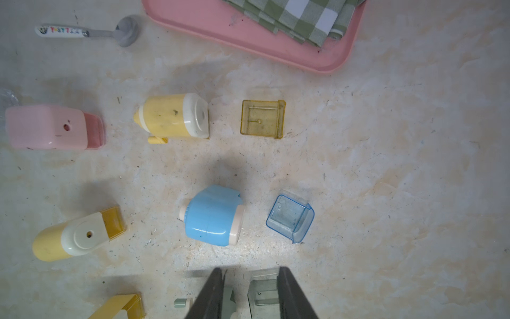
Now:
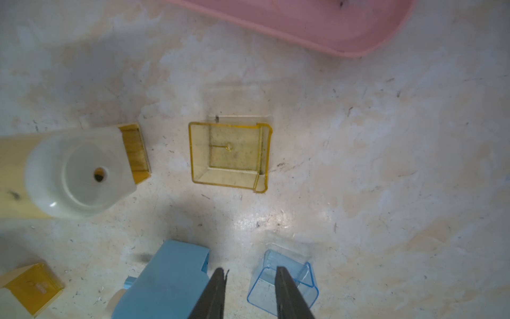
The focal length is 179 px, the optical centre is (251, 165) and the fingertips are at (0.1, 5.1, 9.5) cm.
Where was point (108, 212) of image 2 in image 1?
[175, 165]
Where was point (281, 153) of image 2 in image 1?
[289, 126]
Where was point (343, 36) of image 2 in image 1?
[321, 65]
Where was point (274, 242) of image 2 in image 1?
[284, 188]
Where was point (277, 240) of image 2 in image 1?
[286, 186]
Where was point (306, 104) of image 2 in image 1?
[303, 98]
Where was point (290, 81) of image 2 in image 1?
[294, 86]
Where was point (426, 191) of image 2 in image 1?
[377, 151]
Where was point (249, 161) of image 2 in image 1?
[270, 130]
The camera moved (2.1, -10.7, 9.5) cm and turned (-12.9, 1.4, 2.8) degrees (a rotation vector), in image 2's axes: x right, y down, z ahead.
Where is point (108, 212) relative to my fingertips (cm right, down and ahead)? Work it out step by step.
Same point in image 1: (175, 165)
Lens distortion: small
With the camera's turn undone = (175, 165) rotated by (12.9, -1.4, -2.8) degrees = (167, 128)
Disparity in y = 128 - 212 = -84 px
Pixels from centre = 128 - 165 = -37 px
Depth = (focal length * move down - pixels from centre * move ahead) / disparity = (179 * (-10.7) - (-37) * 9.5) / (-84) = (-1915.3 - (-351.5)) / (-84) = -1563.8 / (-84) = 18.6 cm
Right of the camera ~ -15.0 cm
Down from the camera ~ 4.5 cm
From the fingertips = (right, down, depth) - fingertips = (-15.0, 4.5, 18.6) - (0.1, 5.1, 9.5) = (-15.1, -0.6, 9.1) cm
Is that point where the fingertips would close? no
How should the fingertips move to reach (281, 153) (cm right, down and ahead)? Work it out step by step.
Same point in image 1: (289, 126)
Lens distortion: small
With the camera's turn undone = (289, 126) rotated by (12.9, -1.4, -2.8) degrees = (284, 79)
Disparity in y = 79 - 153 = -74 px
Pixels from centre = 79 - 165 = -86 px
Depth = (focal length * move down - pixels from centre * move ahead) / disparity = (179 * (-10.7) - (-86) * 9.5) / (-74) = (-1915.3 - (-817)) / (-74) = -1098.3 / (-74) = 14.8 cm
Right of the camera = (x - centre x) * depth / focal length = (281 - 251) * 14.8 / 179 = 2.5 cm
Down from the camera = (y - centre y) * depth / focal length = (153 - 165) * 14.8 / 179 = -1.0 cm
From the fingertips = (right, down, depth) - fingertips = (2.5, -1.0, 14.8) - (0.1, 5.1, 9.5) = (2.4, -6.1, 5.3) cm
Is that point where the fingertips would close? no
